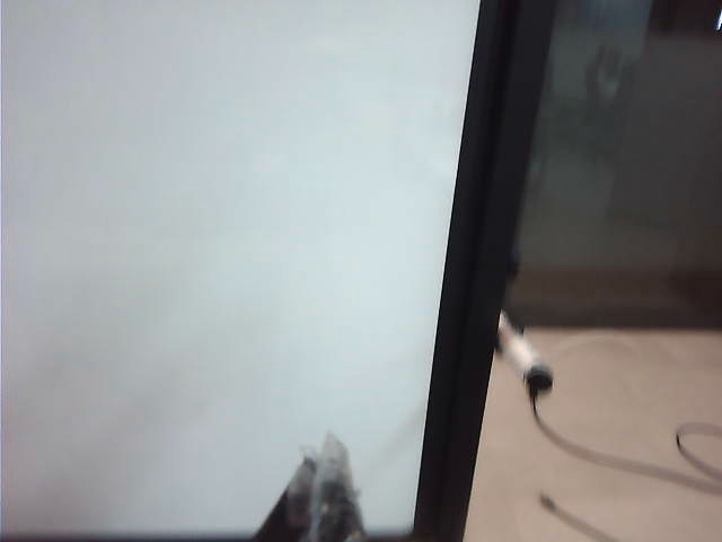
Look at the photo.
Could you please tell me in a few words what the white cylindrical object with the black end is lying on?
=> the beige floor
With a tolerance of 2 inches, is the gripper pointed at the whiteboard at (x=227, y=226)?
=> no
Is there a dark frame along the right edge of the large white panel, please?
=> Yes, a dark frame runs along its right edge.
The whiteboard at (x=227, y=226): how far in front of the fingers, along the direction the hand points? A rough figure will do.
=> 8 inches
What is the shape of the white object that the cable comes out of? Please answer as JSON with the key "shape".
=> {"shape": "cylindrical"}
